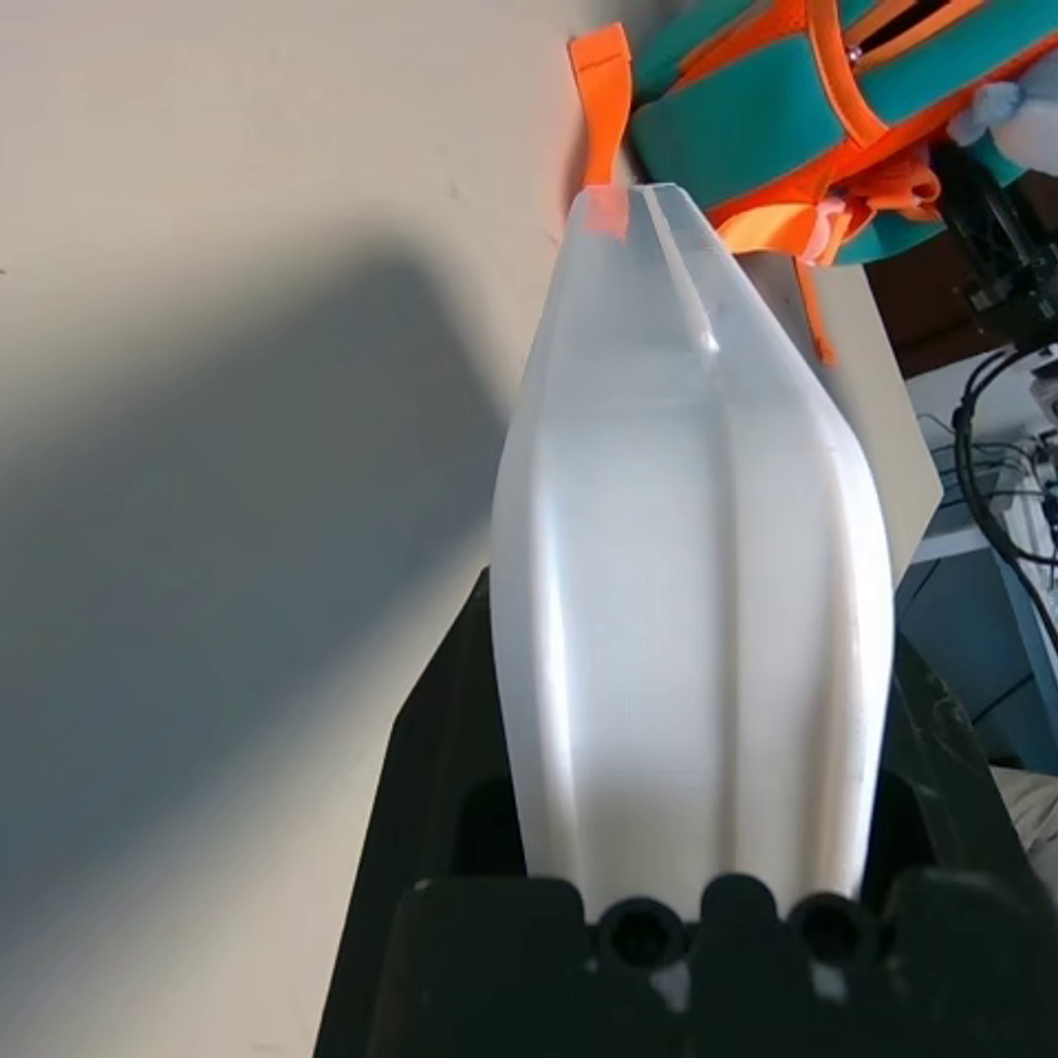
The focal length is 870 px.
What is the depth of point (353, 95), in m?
0.261
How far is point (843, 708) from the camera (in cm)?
7.3
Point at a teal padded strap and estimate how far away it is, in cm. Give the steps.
Location: (735, 131)
Endpoints: (649, 172), (822, 88)
Size in the image = √((822 - 649)² + (172 - 88)²) = 192 px
Physical size ≈ 8.4 cm
Distance = focal length × physical size / size in the image = 870 × 8.4 / 192 = 38.1 cm
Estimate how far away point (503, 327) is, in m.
0.303
